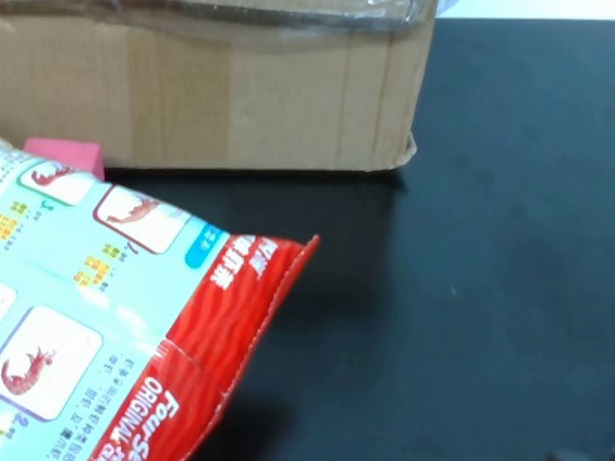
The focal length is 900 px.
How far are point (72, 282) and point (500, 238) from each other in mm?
256

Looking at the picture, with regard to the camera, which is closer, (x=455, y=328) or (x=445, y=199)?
(x=455, y=328)

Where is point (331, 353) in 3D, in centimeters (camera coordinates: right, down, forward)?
(1.1, 5.7, 41.8)

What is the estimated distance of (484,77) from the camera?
62.3 centimetres

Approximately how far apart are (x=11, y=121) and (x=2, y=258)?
17.9cm

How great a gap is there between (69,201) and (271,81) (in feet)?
0.558

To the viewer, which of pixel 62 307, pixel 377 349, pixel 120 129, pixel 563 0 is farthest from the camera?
pixel 563 0

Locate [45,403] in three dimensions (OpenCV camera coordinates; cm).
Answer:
(-8.9, 5.9, 30.3)

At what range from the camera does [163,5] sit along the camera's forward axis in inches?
17.41

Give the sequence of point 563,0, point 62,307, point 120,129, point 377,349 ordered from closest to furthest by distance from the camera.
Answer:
1. point 62,307
2. point 377,349
3. point 120,129
4. point 563,0

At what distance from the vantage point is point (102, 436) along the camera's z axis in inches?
11.82

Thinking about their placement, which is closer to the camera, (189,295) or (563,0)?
(189,295)

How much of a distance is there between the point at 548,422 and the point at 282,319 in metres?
0.127

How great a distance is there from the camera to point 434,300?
0.454 m

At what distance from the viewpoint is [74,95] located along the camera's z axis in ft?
1.569

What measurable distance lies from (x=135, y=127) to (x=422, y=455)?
0.238 m

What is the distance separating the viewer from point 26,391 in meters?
0.305

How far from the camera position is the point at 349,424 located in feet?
1.270

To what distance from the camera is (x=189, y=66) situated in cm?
47.1

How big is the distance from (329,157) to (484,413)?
182 millimetres

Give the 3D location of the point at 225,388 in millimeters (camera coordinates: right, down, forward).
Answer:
(-29, 56, 317)

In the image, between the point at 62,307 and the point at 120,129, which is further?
the point at 120,129

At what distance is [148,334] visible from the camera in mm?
313
